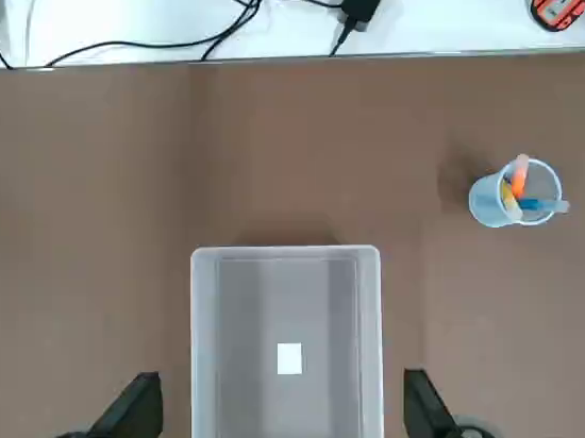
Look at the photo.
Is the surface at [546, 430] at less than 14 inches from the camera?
No
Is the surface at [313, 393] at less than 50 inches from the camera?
Yes
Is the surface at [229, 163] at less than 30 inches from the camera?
Yes
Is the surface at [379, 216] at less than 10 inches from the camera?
No
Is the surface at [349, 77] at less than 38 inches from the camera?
Yes
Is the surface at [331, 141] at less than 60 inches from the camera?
Yes
